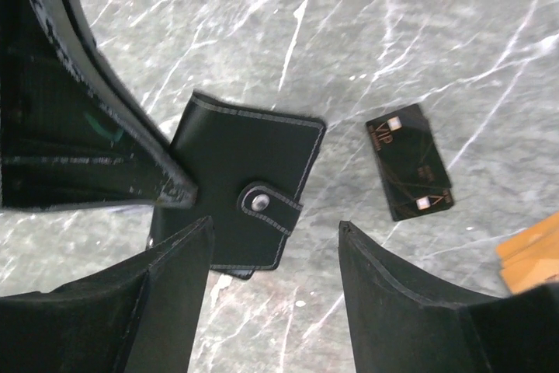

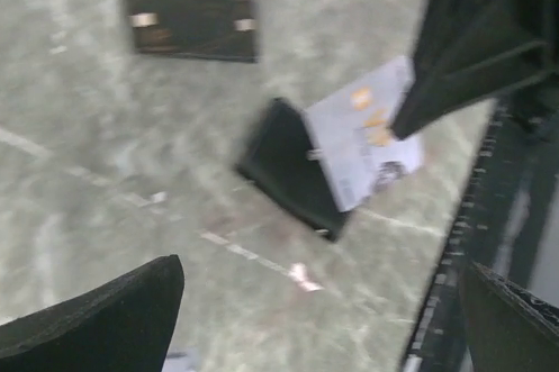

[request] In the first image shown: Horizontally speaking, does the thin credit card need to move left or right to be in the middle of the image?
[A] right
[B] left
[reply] [B] left
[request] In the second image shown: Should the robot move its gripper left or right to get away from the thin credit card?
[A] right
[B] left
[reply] [A] right
